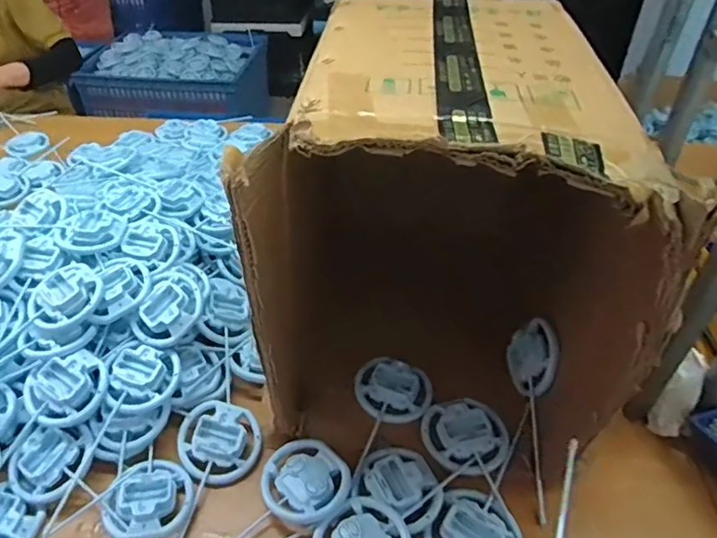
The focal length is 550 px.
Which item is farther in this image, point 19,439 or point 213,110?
point 213,110

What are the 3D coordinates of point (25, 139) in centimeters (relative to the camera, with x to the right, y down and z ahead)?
(-83.3, -32.3, 128.2)

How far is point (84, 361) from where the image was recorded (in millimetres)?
685

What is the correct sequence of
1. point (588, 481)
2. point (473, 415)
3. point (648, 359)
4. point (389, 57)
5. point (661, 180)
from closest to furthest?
point (661, 180)
point (648, 359)
point (389, 57)
point (473, 415)
point (588, 481)

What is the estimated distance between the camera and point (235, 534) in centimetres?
65.8

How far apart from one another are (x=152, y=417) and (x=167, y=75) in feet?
6.926

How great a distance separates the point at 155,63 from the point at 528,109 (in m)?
2.379

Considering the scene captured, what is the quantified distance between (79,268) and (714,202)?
2.309 feet

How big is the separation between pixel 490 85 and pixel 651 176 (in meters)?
0.172

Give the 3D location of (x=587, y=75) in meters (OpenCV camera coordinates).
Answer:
(0.225, -0.194, 0.582)

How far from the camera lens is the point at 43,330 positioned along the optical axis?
69.7cm

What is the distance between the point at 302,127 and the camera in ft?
1.414

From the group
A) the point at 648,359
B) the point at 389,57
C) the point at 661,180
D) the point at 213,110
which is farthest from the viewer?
the point at 213,110

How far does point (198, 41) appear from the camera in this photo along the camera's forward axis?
2.597 metres

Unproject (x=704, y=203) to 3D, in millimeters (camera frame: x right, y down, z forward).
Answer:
(253, -50, 447)

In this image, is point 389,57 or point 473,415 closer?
point 389,57

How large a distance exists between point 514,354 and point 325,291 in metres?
0.380

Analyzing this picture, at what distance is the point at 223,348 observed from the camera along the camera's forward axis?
0.794 meters

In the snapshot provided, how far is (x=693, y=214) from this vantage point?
0.451 metres

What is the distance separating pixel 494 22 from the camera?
2.312 ft

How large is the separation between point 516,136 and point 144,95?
238.5cm

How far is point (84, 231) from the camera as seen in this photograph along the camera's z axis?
774 millimetres

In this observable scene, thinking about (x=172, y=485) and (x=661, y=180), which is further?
(x=172, y=485)
